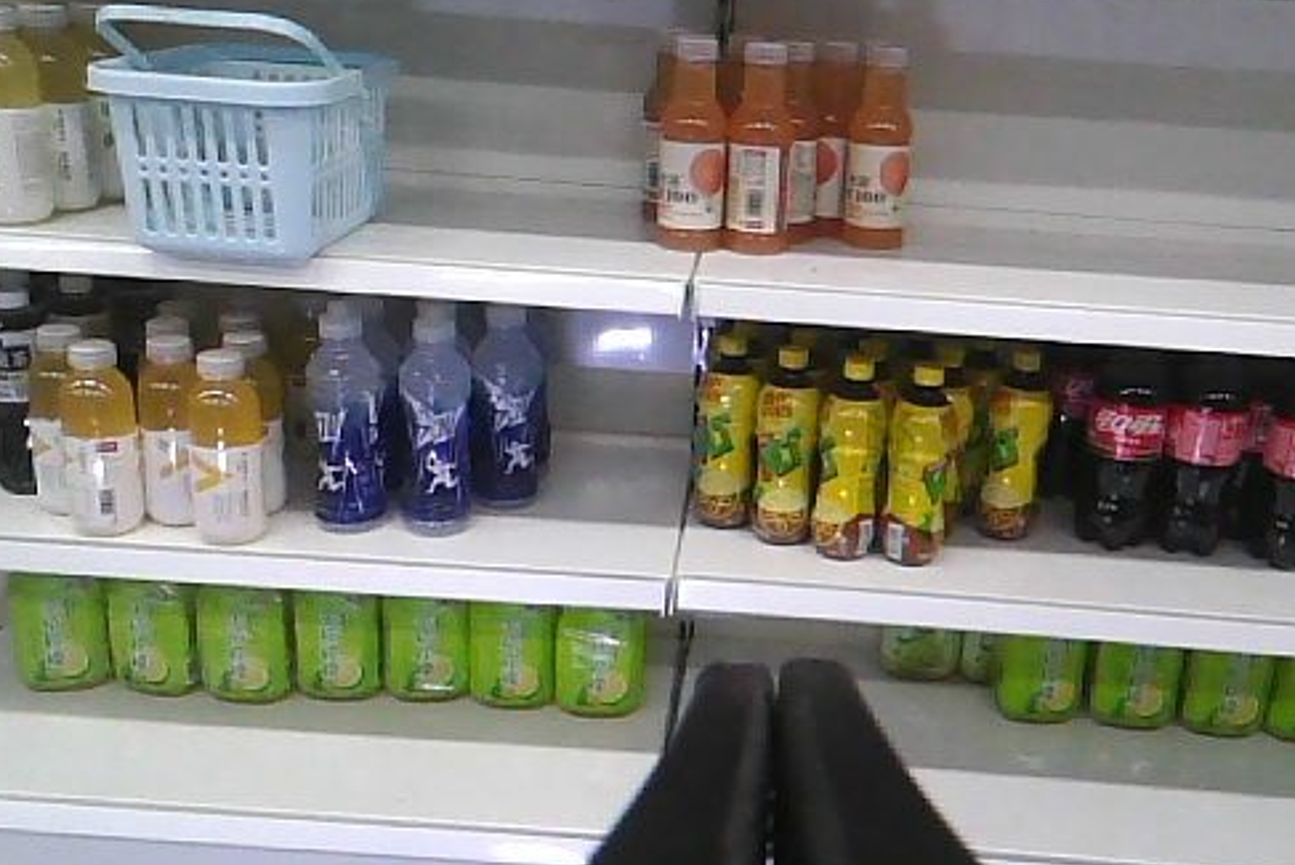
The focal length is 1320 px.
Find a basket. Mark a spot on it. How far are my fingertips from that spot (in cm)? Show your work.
Where the fingertips would meet: at (768, 757), depth: about 12.0 cm
Basket: at (224, 163), depth: about 108.5 cm
Ahead = object depth - fingertip depth = 108.5 - 12.0 = 96.5 cm
Right of the fingertips: about -44.4 cm
Down from the fingertips: about -24.7 cm
Distance = sqrt(ahead^2 + right^2 + down^2) = sqrt(96.5^2 + (-44.4)^2 + (-24.7)^2) = 109.1 cm
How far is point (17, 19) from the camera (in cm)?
116.4
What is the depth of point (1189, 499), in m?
1.201
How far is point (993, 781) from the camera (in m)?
1.277
